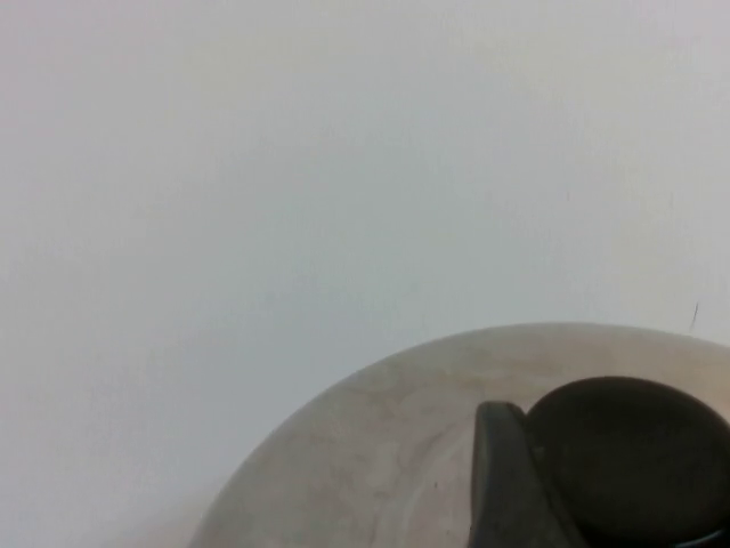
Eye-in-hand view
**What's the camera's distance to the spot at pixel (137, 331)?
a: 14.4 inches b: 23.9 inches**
a

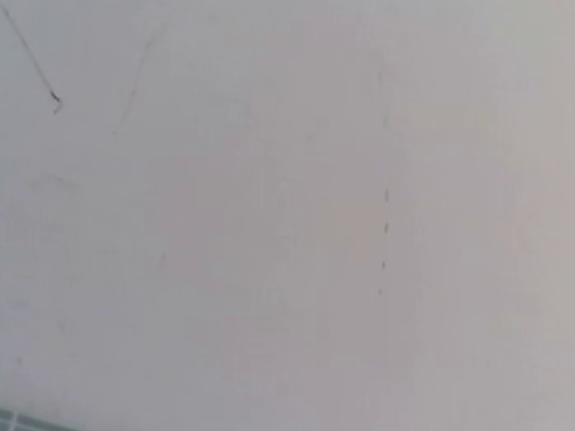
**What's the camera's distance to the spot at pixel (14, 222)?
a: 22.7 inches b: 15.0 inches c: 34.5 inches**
a

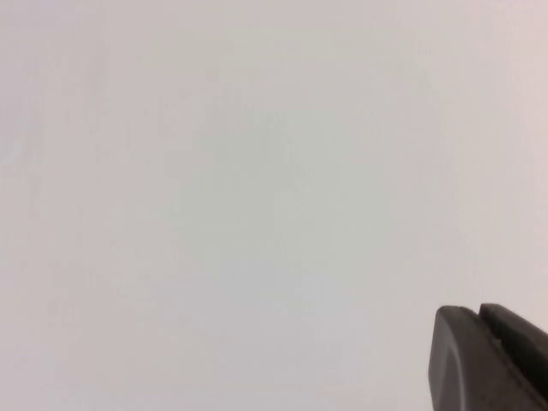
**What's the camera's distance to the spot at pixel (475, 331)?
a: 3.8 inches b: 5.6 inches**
a

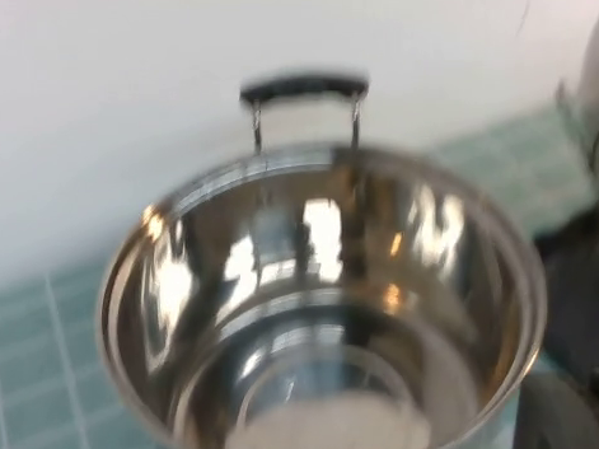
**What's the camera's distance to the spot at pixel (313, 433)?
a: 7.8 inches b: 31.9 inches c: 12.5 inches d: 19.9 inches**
d

